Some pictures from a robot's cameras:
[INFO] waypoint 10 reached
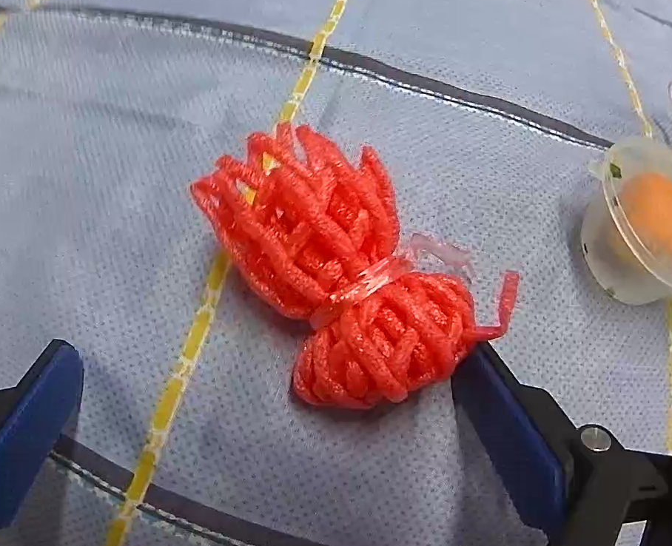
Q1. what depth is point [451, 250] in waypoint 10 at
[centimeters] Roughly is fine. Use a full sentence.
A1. Relative to the camera, point [451, 250] in waypoint 10 sits at a depth of 14 cm.

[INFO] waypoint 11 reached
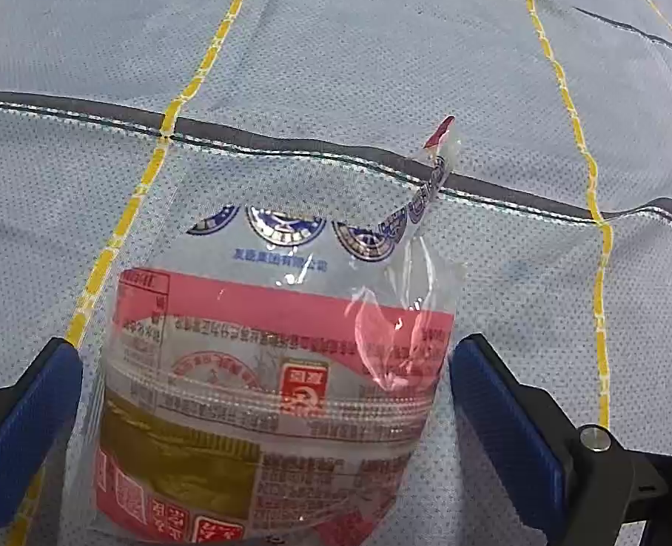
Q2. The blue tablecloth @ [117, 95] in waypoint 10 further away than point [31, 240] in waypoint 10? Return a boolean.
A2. True

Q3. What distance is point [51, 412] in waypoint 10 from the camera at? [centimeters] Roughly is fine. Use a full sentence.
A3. Point [51, 412] in waypoint 10 sits 8 cm from the camera.

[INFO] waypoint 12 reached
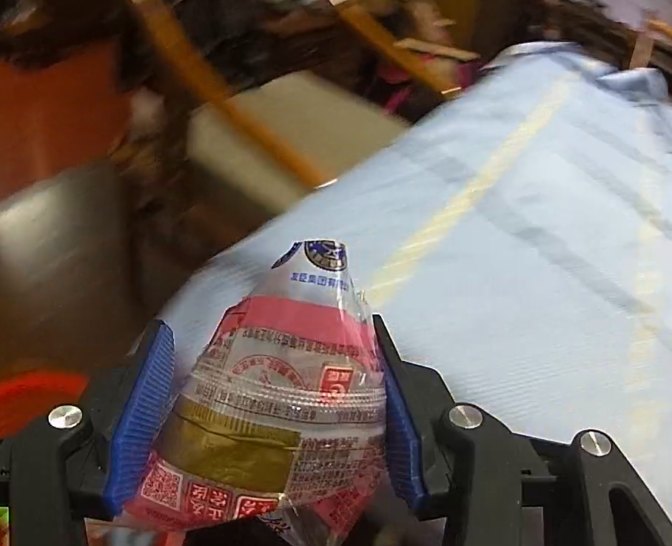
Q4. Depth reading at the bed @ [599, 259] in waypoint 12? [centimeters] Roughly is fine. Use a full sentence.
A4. Along the camera's viewing axis, the bed @ [599, 259] in waypoint 12 is 30 cm out.

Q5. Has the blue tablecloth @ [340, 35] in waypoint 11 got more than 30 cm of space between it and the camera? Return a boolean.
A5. False

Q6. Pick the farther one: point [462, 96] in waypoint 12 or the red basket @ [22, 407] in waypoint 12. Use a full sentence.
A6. Of point [462, 96] in waypoint 12 and the red basket @ [22, 407] in waypoint 12, the camera is farther from point [462, 96] in waypoint 12.

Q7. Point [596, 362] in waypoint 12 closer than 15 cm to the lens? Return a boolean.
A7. False

